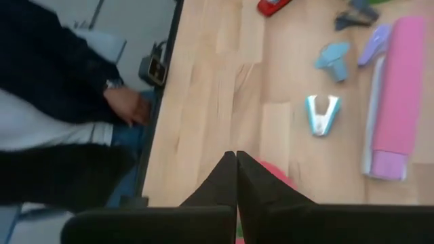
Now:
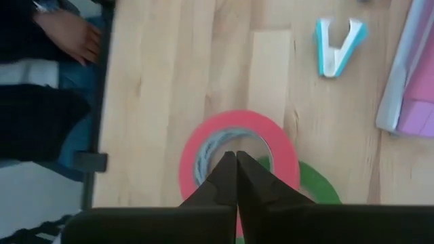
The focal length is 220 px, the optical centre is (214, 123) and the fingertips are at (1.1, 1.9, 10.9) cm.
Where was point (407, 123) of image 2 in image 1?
[376, 167]
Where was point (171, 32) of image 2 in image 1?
[203, 106]
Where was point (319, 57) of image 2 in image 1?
[310, 121]
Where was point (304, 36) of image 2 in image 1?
[299, 107]
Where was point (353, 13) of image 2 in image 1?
[332, 91]
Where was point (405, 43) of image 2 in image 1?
[371, 111]
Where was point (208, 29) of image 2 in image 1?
[230, 104]
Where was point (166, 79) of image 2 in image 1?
[198, 140]
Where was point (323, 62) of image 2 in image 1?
[314, 125]
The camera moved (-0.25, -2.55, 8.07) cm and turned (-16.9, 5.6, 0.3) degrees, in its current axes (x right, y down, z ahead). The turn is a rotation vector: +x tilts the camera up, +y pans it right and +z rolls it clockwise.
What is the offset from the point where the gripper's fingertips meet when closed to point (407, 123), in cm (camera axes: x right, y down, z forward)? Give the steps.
Same point in image 1: (376, 167)
Lens distortion: small
Corrected for the turn = (376, 167) rotated by (16.9, -5.6, -0.3) degrees = (343, 100)
Shift in x = 343 - 407 = -64 px
Pixels from centre = 343 - 214 = 129 px
Depth = (focal length * move right - pixels from centre * move ahead) / shift = (220 * (-0.25) - 129 * 8.07) / (-64) = (-55 - 1041.03) / (-64) = -1096.03 / (-64) = 17.1 cm
Right of the camera = (x - centre x) * depth / focal length = (407 - 214) * 17.1 / 220 = 15.0 cm
Down from the camera = (y - centre y) * depth / focal length = (123 - 123) * 17.1 / 220 = 0.0 cm
From the fingertips = (right, down, depth) - fingertips = (15.0, 0.0, 17.1) - (1.1, 1.9, 10.9) = (13.9, -1.9, 6.2) cm
Between the fingers? no
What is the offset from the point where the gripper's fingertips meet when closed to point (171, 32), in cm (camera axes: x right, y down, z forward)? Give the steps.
Same point in image 1: (203, 106)
Lens distortion: small
Corrected for the turn = (203, 106) rotated by (16.9, -5.6, -0.3) degrees = (179, 37)
Shift in x = 179 - 171 = 8 px, too small to triangulate
Estimated depth ~ 28.3 cm
Right of the camera = (x - centre x) * depth / focal length = (171 - 214) * 28.3 / 220 = -5.5 cm
Down from the camera = (y - centre y) * depth / focal length = (32 - 123) * 28.3 / 220 = -11.7 cm
From the fingertips = (right, down, depth) - fingertips = (-5.5, -11.7, 28.3) - (1.1, 1.9, 10.9) = (-6.6, -13.6, 17.4) cm
Between the fingers? no
